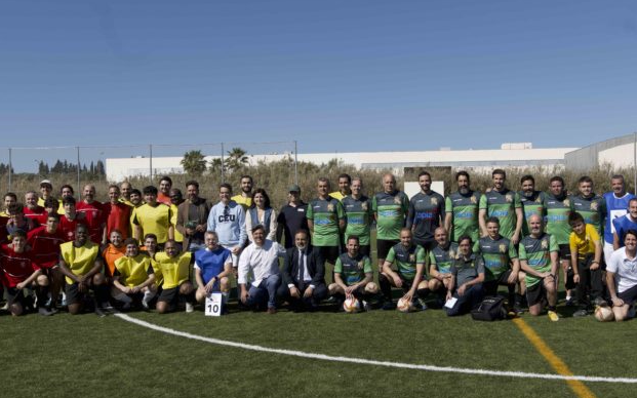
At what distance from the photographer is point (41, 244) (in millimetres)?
9656

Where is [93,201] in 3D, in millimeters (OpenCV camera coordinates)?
(-3684, 48, 10692)

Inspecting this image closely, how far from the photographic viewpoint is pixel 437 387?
546 centimetres

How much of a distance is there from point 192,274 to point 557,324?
5213mm

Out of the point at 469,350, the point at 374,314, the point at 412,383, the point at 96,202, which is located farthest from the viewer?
the point at 96,202

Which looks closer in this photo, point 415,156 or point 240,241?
point 240,241

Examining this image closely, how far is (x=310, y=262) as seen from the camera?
9425 millimetres

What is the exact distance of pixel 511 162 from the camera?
56.0 meters

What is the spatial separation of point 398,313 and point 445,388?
3439 mm

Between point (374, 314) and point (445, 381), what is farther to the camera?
point (374, 314)

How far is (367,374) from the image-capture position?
5866 millimetres

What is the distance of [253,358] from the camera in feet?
21.5

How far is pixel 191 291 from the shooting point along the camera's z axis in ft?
30.9

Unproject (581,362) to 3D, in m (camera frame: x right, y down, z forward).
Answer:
(2.54, 1.59, 6.11)

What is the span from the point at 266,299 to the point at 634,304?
5081 millimetres

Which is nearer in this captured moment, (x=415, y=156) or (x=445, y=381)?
(x=445, y=381)

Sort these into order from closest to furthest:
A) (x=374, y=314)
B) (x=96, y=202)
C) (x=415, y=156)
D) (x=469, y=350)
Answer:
(x=469, y=350)
(x=374, y=314)
(x=96, y=202)
(x=415, y=156)

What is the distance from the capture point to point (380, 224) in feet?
32.4

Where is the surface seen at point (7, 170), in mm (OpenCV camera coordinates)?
(-12478, -1118, 26294)

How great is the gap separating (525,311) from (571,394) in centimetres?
374

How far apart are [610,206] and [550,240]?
122 cm

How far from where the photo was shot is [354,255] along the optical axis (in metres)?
9.36

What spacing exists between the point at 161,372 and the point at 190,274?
11.9 feet
